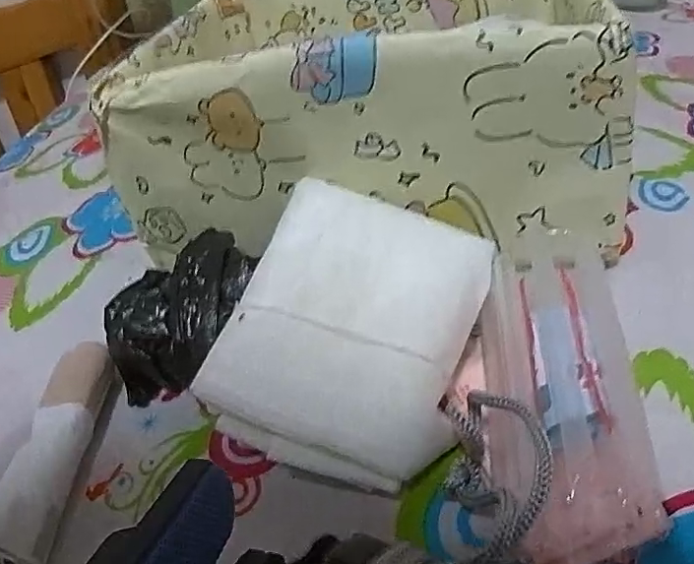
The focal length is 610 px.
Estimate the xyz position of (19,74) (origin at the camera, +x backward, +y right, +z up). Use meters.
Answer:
(-0.741, -0.481, 0.290)

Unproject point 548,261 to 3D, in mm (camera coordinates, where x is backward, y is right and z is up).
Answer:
(-178, 61, 7)

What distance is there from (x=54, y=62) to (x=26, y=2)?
0.335 ft

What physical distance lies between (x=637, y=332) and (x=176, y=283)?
0.540 ft

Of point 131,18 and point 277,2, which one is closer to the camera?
point 277,2

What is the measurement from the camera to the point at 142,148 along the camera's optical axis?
0.697 ft

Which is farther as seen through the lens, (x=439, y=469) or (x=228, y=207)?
(x=228, y=207)

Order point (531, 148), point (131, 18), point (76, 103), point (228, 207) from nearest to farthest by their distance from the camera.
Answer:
point (531, 148), point (228, 207), point (76, 103), point (131, 18)

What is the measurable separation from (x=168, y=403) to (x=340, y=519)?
85mm

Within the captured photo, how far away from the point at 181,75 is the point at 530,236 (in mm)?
138

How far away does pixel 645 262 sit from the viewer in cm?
22.1

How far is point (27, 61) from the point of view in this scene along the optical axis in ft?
2.375

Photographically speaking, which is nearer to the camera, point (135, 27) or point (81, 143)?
point (81, 143)

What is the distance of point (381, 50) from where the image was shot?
7.03 inches

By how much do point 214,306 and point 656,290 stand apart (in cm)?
16.1

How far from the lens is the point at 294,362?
0.559ft

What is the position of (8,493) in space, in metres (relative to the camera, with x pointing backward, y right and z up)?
(-0.179, -0.121, -0.070)

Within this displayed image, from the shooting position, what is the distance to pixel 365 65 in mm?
182

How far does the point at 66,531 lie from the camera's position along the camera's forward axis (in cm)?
18.1

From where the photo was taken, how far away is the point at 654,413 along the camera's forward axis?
0.168 m

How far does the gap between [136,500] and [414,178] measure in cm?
14.6

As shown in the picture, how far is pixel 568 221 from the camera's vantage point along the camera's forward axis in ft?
0.684

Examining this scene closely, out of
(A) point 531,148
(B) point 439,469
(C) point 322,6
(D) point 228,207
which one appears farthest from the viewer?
(C) point 322,6
